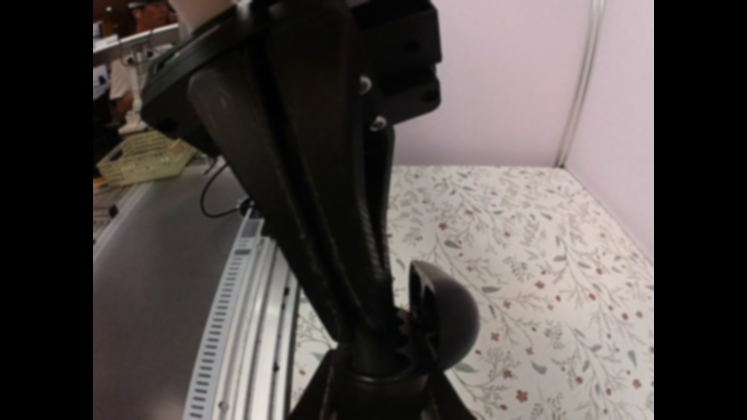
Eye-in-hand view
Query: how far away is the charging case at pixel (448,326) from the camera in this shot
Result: approximately 59 mm
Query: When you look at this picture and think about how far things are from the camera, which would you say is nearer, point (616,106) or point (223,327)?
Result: point (223,327)
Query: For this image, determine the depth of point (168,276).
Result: approximately 420 mm
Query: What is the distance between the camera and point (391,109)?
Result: approximately 111 mm
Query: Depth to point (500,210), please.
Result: approximately 587 mm
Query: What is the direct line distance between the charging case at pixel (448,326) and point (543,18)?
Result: approximately 818 mm
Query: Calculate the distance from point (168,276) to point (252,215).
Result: approximately 205 mm
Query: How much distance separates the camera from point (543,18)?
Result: approximately 560 mm
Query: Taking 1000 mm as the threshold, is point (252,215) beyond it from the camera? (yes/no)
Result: no
